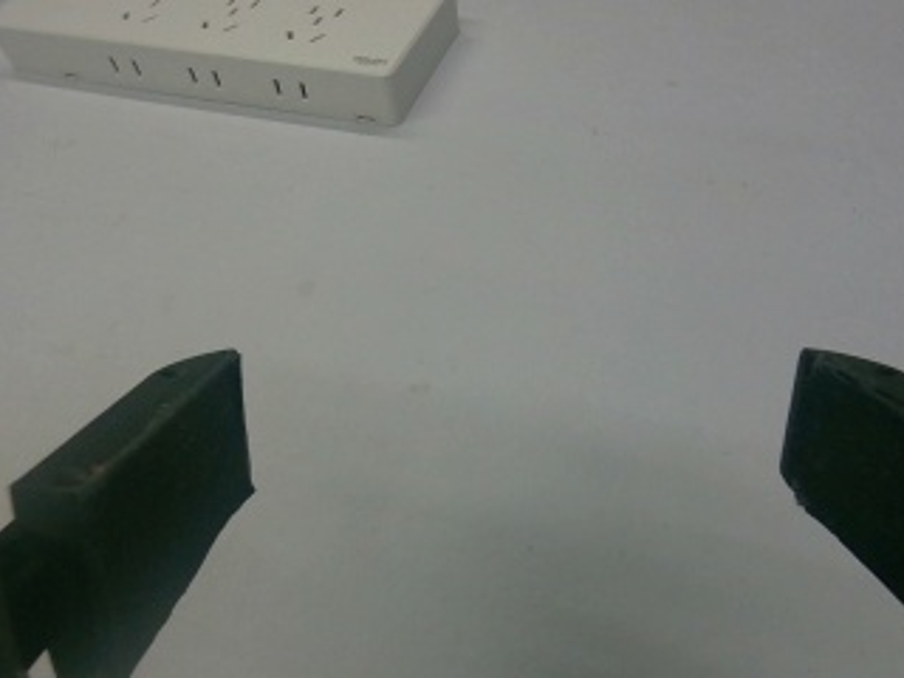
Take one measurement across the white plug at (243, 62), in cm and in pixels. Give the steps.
Real size ≈ 21.6 cm
Edge pixels: (12, 62), (436, 62)
Apparent size = 436 − 12 = 424 px
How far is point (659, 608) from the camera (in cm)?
14.2
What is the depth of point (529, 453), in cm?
16.9
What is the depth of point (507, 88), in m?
0.285
